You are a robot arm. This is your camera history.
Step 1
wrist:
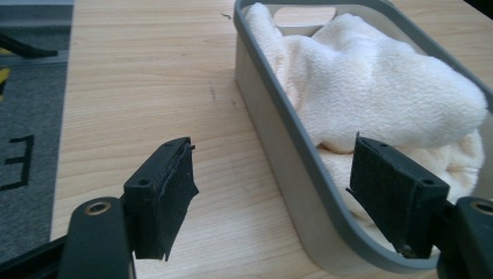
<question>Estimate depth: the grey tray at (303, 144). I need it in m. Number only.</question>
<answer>0.156</answer>
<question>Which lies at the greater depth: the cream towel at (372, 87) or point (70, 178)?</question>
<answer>point (70, 178)</answer>
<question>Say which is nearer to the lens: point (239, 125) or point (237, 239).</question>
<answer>point (237, 239)</answer>
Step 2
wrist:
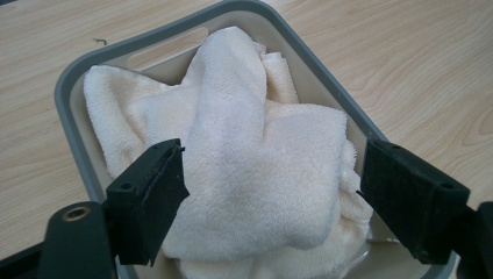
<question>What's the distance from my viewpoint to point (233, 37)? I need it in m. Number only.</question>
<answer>0.232</answer>
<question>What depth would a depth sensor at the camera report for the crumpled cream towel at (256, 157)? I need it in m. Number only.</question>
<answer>0.143</answer>
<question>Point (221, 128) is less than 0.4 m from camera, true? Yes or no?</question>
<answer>yes</answer>
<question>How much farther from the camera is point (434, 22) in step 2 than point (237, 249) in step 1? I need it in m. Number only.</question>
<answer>0.162</answer>
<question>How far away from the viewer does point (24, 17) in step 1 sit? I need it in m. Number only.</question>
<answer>1.171</answer>
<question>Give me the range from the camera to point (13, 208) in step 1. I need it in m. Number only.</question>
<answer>0.723</answer>
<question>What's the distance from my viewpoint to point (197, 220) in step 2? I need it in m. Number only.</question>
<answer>0.150</answer>
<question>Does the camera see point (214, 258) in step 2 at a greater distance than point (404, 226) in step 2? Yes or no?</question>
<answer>yes</answer>
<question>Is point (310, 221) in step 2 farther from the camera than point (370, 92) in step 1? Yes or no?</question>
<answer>no</answer>
